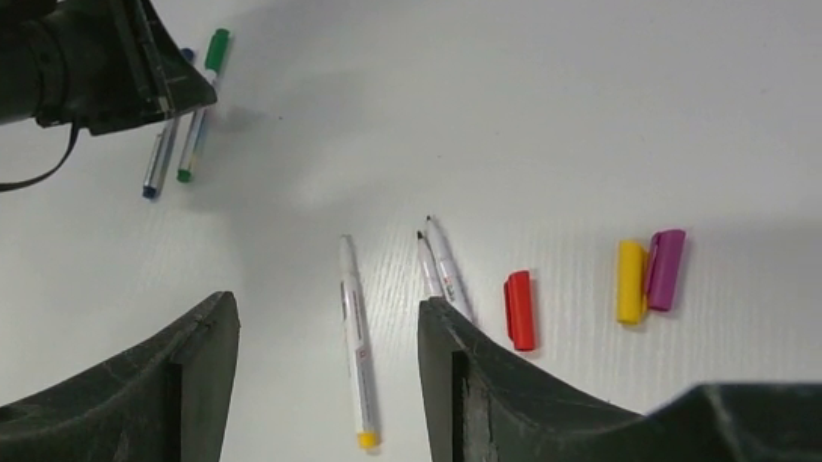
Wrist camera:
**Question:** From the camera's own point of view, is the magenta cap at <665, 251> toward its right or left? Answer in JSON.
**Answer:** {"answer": "right"}

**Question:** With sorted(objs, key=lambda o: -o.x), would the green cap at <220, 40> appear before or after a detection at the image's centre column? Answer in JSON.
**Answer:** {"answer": "after"}

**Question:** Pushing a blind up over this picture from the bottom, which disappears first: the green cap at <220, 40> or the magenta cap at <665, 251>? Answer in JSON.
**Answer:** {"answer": "the magenta cap"}

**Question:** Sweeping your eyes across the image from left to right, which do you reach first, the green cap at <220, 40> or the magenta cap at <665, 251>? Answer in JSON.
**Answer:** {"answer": "the green cap"}

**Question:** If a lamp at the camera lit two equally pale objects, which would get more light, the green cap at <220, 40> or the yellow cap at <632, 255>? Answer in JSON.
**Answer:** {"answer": "the yellow cap"}

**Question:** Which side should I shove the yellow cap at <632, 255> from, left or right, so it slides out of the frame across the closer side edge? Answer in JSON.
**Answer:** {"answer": "left"}

